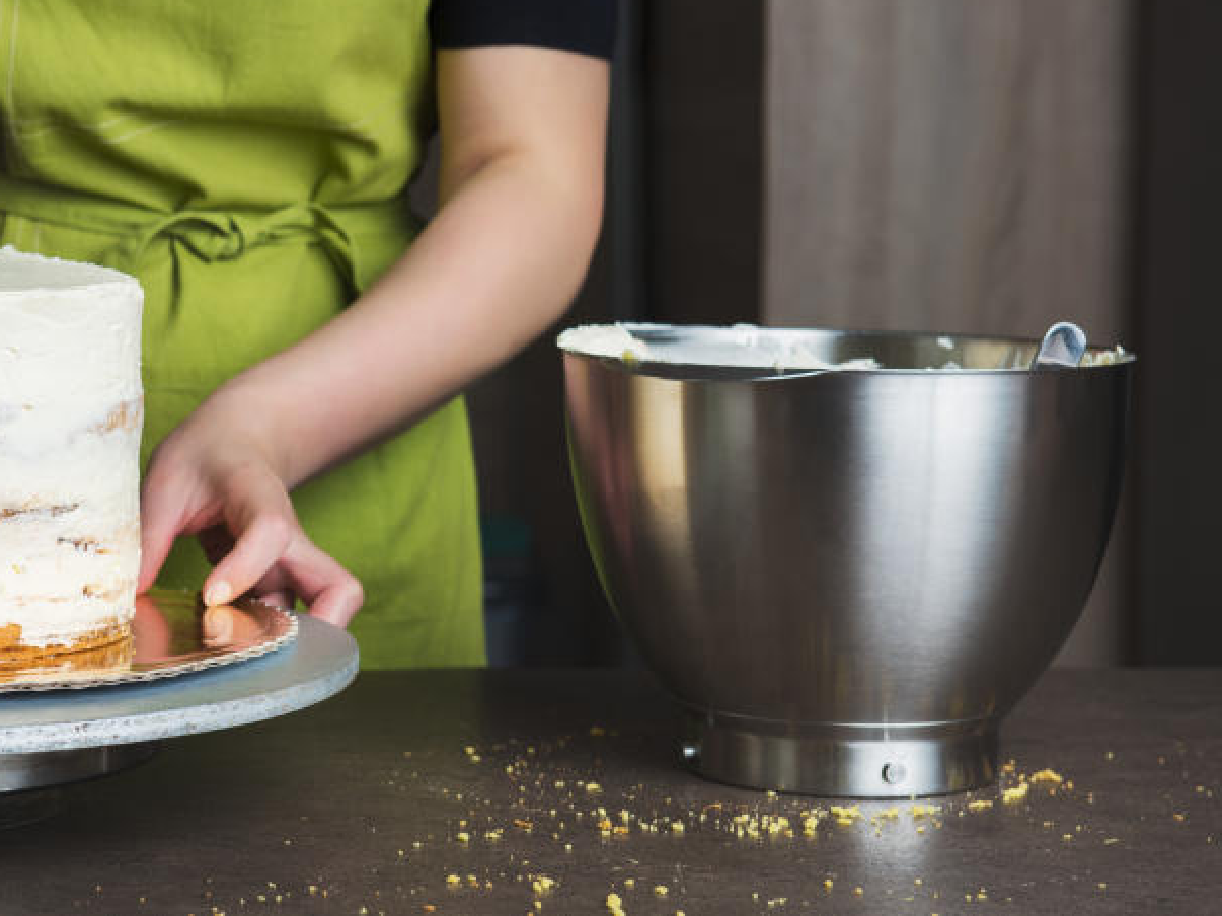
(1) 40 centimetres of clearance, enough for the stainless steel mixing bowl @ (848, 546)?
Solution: Yep
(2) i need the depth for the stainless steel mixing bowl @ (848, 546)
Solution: 105.6 centimetres
